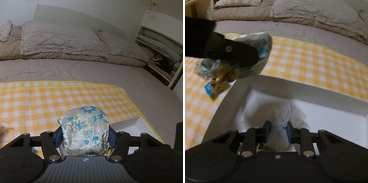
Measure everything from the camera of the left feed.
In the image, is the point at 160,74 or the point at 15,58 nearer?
the point at 15,58

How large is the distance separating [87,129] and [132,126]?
12.46 inches

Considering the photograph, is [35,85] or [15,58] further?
[15,58]

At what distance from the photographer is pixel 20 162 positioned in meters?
0.042

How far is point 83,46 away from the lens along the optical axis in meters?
0.750

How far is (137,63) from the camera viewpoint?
1161 mm

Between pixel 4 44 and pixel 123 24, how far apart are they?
4.417ft

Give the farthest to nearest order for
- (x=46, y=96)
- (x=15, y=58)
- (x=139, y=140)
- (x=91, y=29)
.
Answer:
1. (x=91, y=29)
2. (x=15, y=58)
3. (x=46, y=96)
4. (x=139, y=140)

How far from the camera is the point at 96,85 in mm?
518

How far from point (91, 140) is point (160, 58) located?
165.7 cm

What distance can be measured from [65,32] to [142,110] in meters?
0.751

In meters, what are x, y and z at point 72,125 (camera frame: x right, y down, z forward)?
(-0.022, 0.040, 0.117)

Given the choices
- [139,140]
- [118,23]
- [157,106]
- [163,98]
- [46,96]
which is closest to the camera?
[139,140]

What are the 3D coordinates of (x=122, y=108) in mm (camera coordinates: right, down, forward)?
(138, 73, 449)

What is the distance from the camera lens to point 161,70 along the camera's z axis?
119.4 cm

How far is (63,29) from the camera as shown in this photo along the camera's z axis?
2.330 feet

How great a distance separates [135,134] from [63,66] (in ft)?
1.710

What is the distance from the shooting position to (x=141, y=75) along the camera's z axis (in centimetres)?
99.3

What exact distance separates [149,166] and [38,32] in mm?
791

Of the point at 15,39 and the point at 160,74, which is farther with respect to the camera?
the point at 160,74

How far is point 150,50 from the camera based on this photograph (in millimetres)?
1380

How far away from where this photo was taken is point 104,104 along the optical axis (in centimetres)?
42.4

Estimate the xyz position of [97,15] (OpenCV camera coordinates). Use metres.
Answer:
(0.078, -0.850, 0.938)
